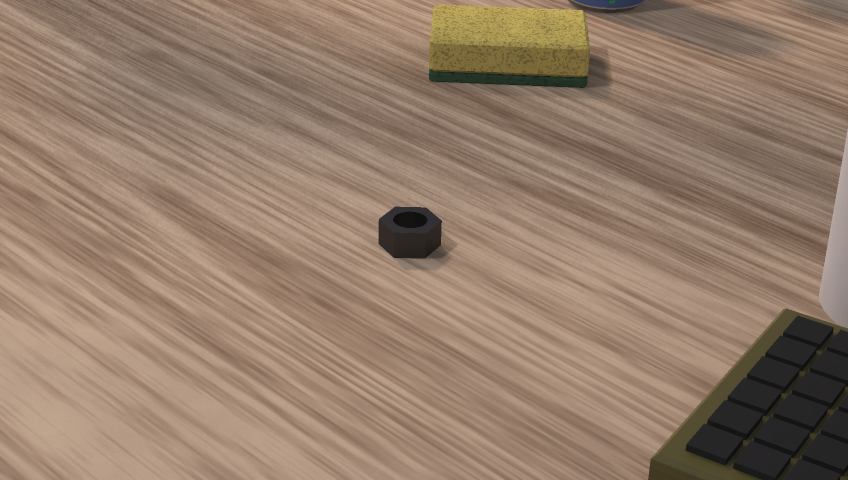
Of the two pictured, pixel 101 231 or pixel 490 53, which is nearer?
pixel 101 231

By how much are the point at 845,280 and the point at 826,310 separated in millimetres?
23

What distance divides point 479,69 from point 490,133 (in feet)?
0.221

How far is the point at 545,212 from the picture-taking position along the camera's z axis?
30.64 inches

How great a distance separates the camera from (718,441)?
1.927 ft

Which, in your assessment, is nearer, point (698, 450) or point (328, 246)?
point (698, 450)

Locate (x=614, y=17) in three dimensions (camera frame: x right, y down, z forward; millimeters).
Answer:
(123, -143, 1014)

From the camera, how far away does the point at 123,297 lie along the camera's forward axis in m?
0.698

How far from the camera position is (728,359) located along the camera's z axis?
667 mm

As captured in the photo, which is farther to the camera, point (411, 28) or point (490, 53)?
point (411, 28)

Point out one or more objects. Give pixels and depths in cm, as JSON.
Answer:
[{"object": "sponge", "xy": [509, 46], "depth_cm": 90.2}]

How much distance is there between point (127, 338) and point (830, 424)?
29.0 cm

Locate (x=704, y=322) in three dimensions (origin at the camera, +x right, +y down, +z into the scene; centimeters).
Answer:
(12.3, 3.6, 69.2)

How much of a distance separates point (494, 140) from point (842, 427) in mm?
306

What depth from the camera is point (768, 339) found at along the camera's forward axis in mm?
656

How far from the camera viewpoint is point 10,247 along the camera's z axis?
73.4cm

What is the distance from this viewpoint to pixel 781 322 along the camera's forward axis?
0.668 m

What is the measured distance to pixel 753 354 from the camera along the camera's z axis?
64.5 cm
